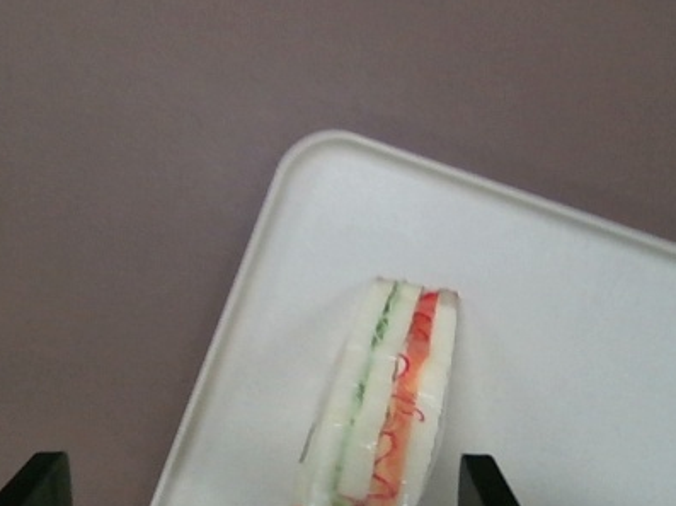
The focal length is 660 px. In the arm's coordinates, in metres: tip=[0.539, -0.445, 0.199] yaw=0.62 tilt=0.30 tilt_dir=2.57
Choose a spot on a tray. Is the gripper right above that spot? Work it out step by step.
Tray: pixel (661, 394)
Where the gripper would land: (326, 399)
Gap right in the image ≈ 0.168 m
Gap up in the image ≈ -0.004 m
Image right, in the arm's axes = (cos(yaw), sin(yaw)) = (cos(0.62), sin(0.62)) = (0.814, 0.581)
Image up, in the arm's axes = (-sin(yaw), cos(yaw)) = (-0.581, 0.814)
Move = gap right * image right + gap up * image up = 0.168 * (0.814, 0.581) + (-0.004) * (-0.581, 0.814) = (0.139, 0.094) m
Goal = tip + move = (0.539, -0.445) + (0.139, 0.094) = (0.678, -0.351) m
Length of the move = sqrt(0.139^2 + 0.094^2) = 0.168 m
Lined up (within 0.02 m)? 0.168 >= 0.02, so no
